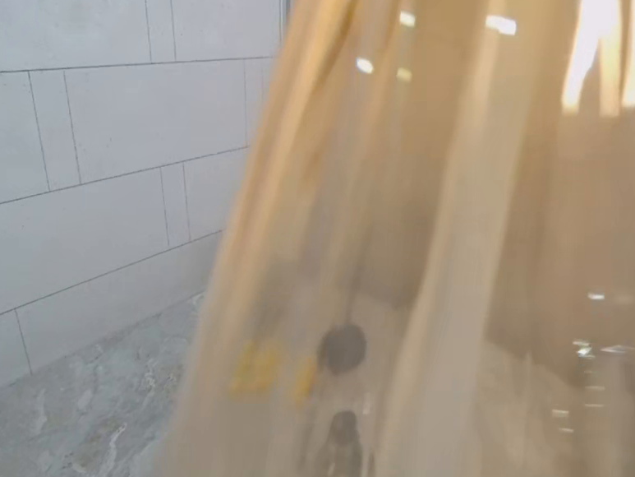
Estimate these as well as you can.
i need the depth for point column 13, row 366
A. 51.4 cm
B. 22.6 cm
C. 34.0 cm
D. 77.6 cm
D
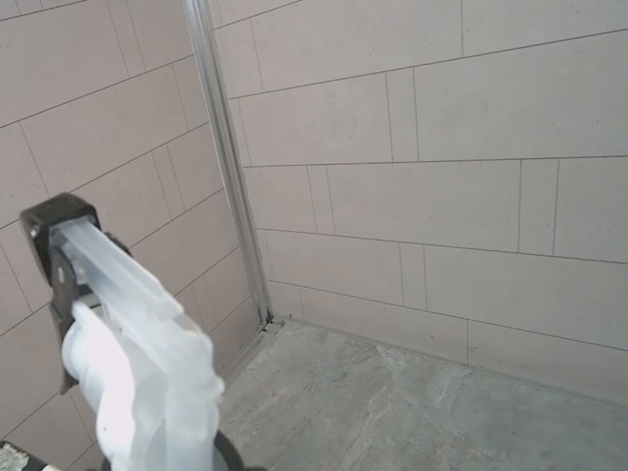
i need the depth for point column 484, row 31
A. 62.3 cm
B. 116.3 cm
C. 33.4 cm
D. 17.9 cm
A
